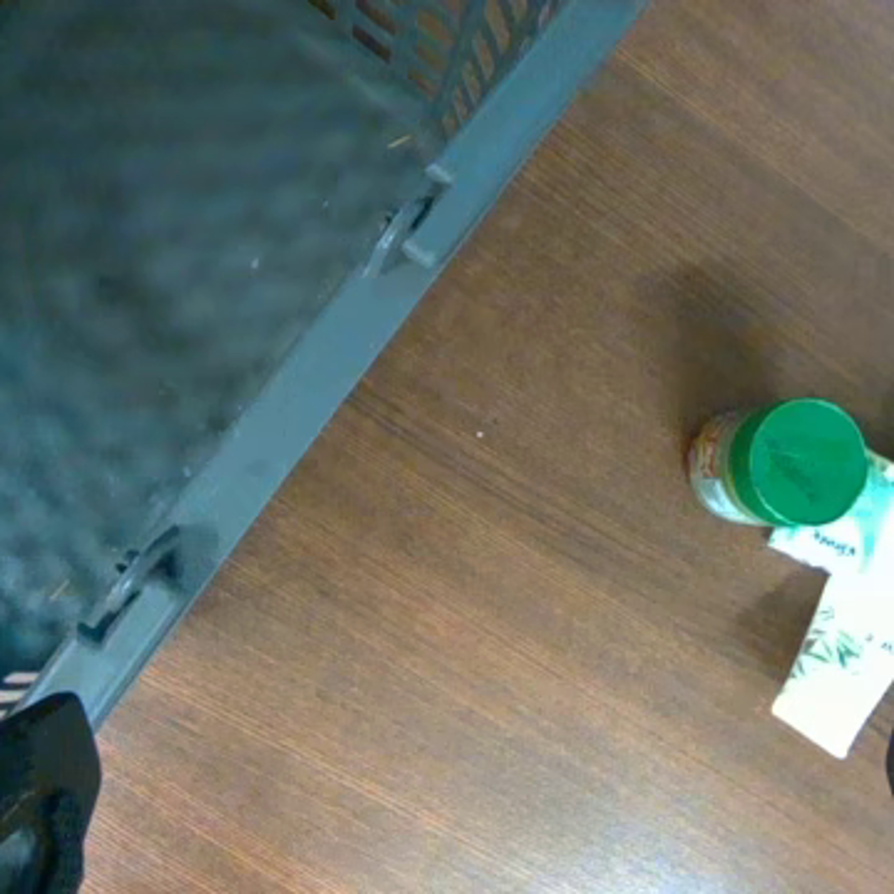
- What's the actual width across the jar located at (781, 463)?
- 60 millimeters.
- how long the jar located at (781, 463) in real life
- 95 millimeters.
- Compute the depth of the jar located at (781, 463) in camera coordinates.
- 405 millimeters.
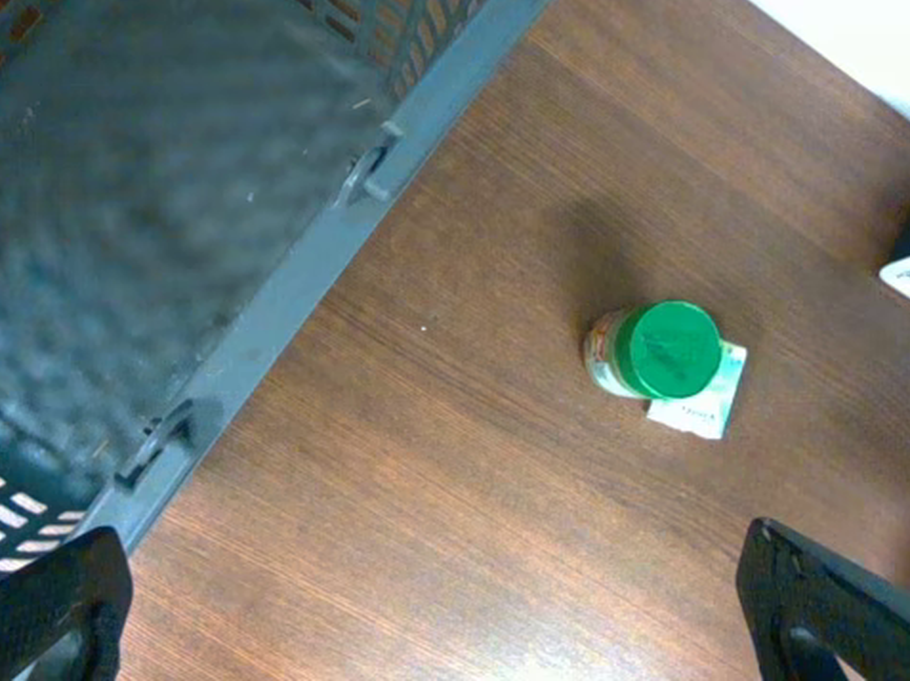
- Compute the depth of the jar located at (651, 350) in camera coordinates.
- 406 millimeters.
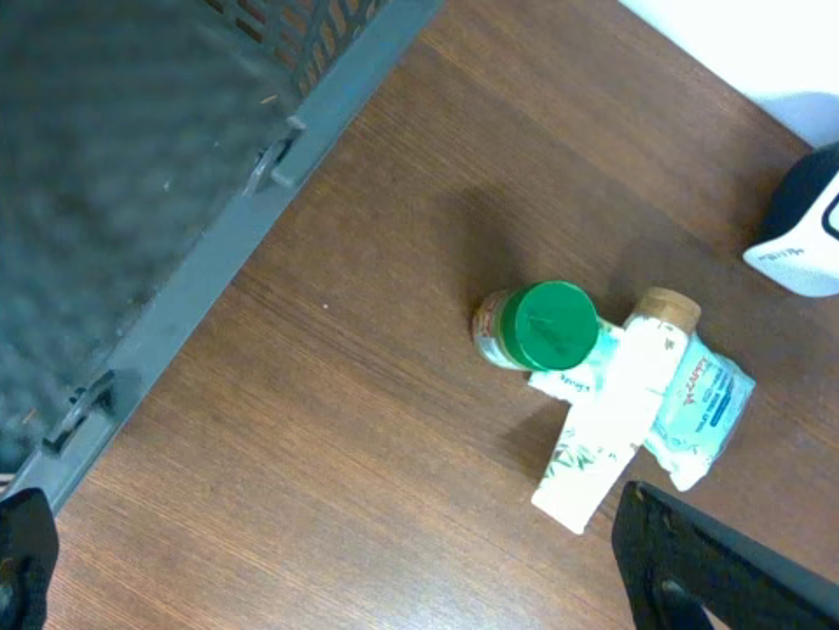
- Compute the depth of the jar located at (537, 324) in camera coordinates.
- 405 millimeters.
